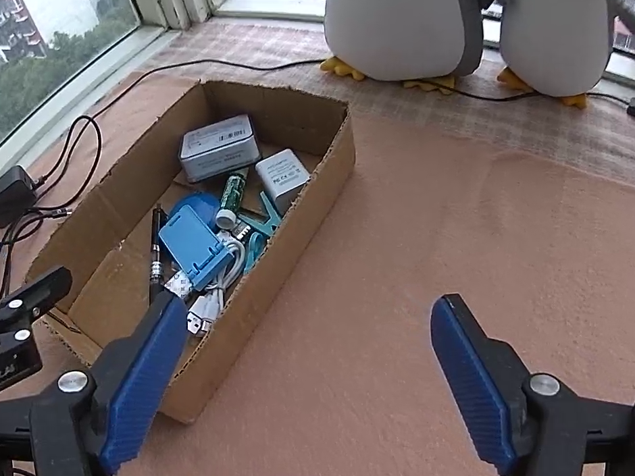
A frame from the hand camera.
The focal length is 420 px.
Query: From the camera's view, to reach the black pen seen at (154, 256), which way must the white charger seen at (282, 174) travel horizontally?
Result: Left
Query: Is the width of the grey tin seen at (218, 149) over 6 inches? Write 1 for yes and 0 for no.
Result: 0
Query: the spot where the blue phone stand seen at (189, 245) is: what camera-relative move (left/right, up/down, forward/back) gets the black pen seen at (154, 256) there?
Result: Right: 1.3 inches, up: 0.4 inches, back: 0.3 inches
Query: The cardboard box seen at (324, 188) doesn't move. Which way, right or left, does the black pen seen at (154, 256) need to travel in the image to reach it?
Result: Right
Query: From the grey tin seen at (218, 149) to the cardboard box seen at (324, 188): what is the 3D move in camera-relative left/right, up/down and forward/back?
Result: Right: 3.4 inches, down: 1.3 inches, back: 1.3 inches
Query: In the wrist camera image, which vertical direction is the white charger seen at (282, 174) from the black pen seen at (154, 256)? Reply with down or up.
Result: Up
